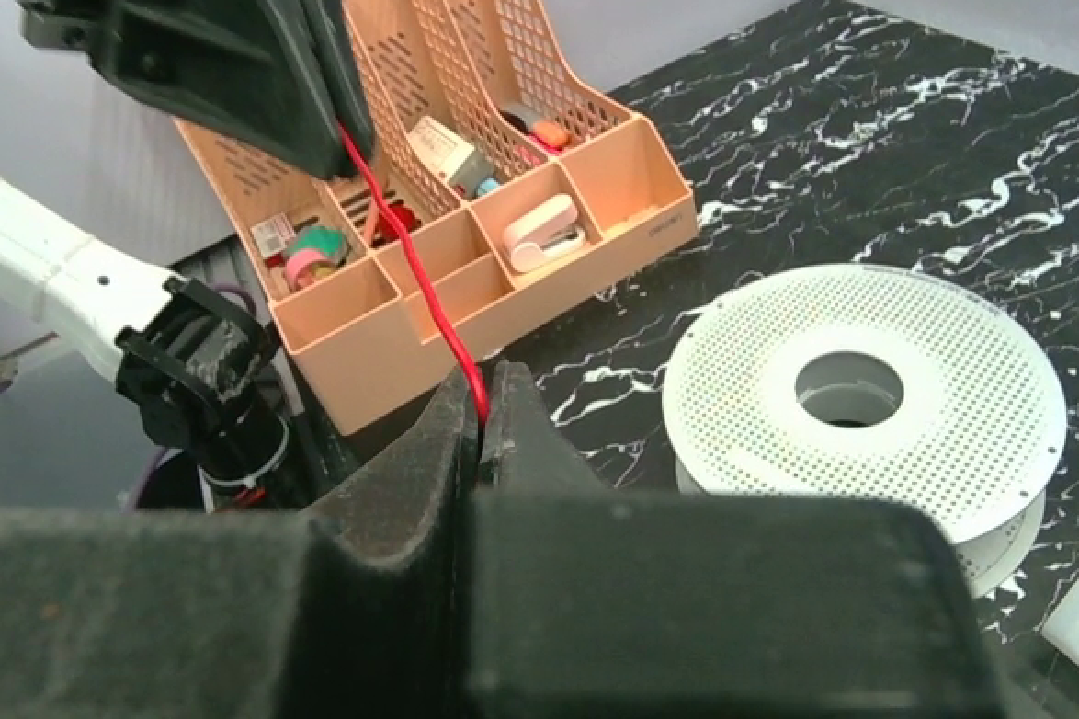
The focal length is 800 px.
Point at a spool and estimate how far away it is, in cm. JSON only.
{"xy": [863, 387], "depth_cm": 46.2}
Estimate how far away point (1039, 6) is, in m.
0.727
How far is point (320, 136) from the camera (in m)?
0.201
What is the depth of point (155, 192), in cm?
76.6
